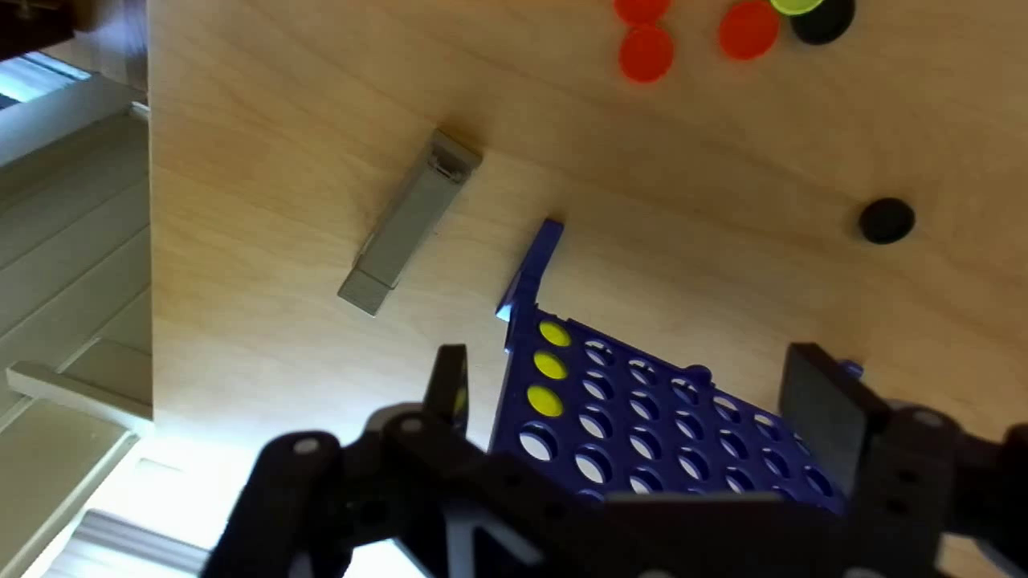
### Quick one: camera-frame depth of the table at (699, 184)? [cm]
Its depth is about 39.5 cm.

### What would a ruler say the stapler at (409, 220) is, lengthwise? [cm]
I'd put the stapler at (409, 220) at 13.5 cm.

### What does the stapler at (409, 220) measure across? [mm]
Maybe 33 mm.

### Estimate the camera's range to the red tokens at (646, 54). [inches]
The depth is 13.7 in.

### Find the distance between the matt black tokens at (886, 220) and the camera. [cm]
Roughly 38.5 cm.

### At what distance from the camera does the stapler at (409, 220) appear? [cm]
Its depth is about 39.4 cm.

